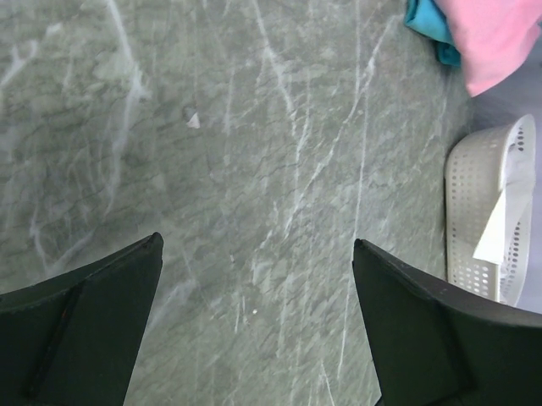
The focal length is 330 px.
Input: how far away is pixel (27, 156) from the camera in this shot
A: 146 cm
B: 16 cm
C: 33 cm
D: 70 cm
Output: B
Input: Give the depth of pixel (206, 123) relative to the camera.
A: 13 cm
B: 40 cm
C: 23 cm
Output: C
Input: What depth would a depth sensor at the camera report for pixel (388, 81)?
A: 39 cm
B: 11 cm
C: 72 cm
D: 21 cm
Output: A
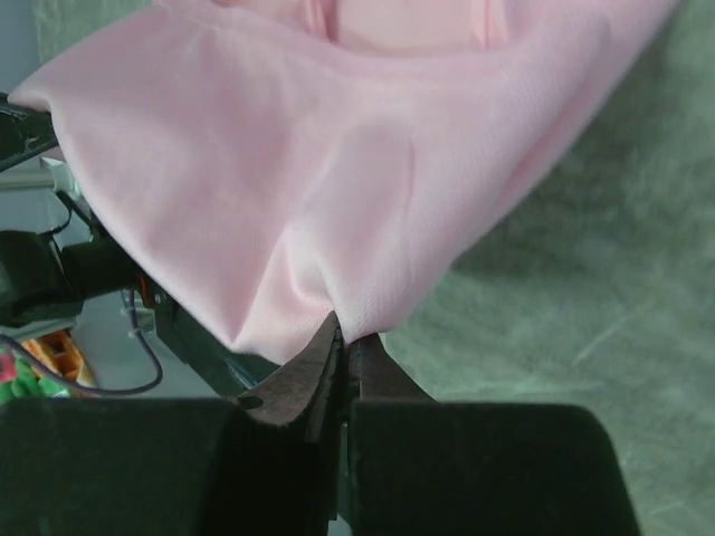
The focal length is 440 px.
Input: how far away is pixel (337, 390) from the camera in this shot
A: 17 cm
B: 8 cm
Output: B
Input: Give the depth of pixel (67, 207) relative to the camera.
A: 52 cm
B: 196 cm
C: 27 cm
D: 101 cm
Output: A
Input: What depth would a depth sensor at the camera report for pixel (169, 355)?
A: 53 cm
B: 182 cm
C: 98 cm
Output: A
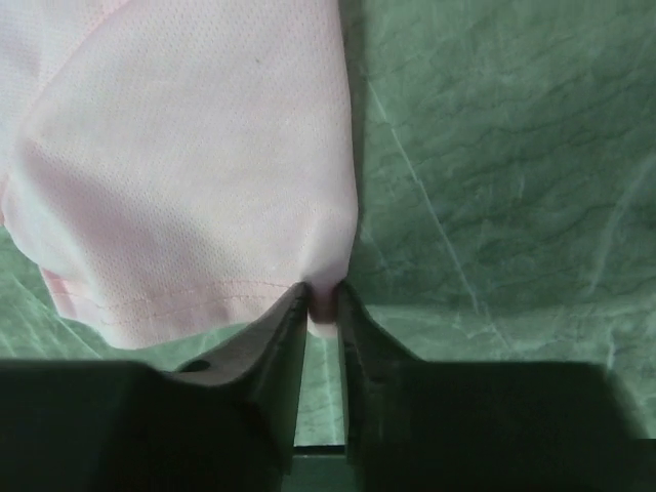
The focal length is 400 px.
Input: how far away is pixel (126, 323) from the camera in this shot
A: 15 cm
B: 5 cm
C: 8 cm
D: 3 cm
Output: A
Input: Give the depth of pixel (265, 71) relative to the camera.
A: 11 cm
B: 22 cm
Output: A
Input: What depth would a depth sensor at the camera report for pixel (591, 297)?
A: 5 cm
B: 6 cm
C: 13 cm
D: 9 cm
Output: C
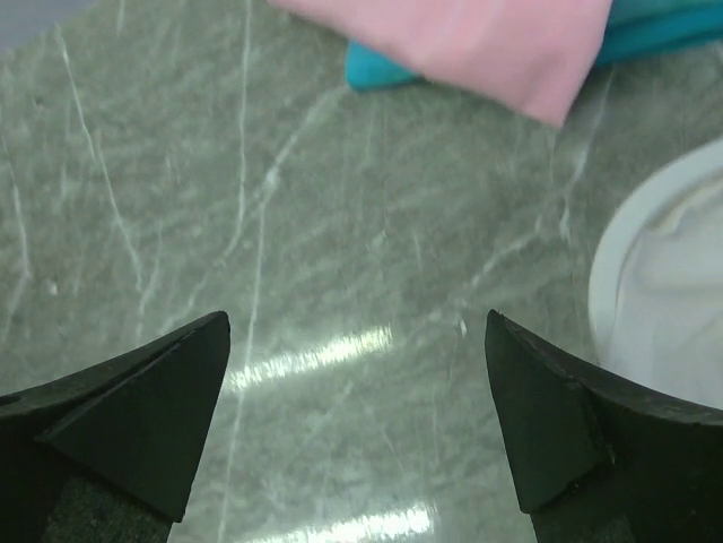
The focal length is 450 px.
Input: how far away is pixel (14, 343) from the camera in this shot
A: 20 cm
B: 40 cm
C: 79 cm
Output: B
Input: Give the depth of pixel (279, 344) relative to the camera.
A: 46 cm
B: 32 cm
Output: B
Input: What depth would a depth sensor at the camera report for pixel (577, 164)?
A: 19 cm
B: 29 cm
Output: B
